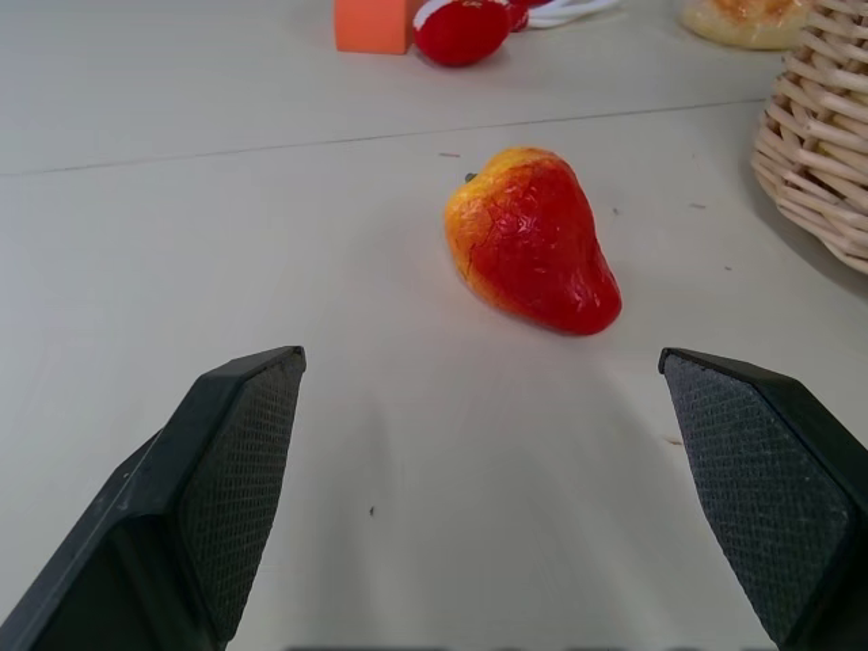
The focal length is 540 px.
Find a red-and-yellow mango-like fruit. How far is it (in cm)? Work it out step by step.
Position in the image: (520, 220)
Opposite edges: (496, 156), (554, 328)
Apparent size = √((554 − 496)² + (328 − 156)²) = 182 px
True size ≈ 6.5 cm
Depth = focal length × true size ÷ apparent size = 540 × 6.5 ÷ 182 = 19.3 cm
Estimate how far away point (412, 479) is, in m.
0.146
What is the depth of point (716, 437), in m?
0.084
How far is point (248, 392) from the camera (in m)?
0.077
